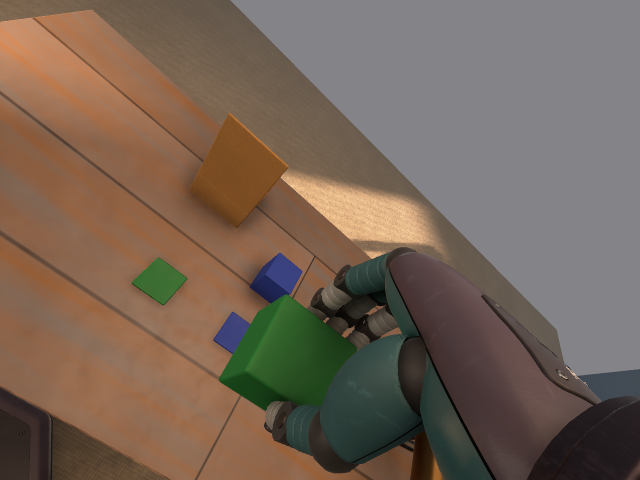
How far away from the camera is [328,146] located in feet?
7.395

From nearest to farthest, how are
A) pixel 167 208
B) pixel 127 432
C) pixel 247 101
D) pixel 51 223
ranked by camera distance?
pixel 127 432, pixel 51 223, pixel 167 208, pixel 247 101

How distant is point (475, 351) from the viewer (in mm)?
78

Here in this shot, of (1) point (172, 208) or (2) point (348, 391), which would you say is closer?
(2) point (348, 391)

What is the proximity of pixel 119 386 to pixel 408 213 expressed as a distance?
94.76 inches

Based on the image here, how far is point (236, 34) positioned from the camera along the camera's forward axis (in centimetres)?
219.2

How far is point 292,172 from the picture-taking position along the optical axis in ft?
6.189

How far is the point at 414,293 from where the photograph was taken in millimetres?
107

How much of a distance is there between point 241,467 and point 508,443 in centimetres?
42.2

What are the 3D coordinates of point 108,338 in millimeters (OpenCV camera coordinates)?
(-248, 116, 357)

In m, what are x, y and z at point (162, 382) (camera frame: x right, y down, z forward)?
(-0.191, 0.173, 0.369)

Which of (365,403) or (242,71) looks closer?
(365,403)

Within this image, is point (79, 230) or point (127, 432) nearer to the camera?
point (127, 432)

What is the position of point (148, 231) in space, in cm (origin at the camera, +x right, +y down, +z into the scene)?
(-24.7, -1.2, 43.8)

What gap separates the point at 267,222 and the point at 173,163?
187 millimetres

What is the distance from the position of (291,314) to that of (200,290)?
0.313 m

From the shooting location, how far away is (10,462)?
604 millimetres

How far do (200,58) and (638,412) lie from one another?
226.5cm

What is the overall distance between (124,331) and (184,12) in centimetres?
232.1

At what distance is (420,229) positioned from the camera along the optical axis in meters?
2.518

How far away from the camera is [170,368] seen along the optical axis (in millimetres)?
380

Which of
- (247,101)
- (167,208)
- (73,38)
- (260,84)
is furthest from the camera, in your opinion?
(260,84)

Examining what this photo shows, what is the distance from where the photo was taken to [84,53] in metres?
0.505
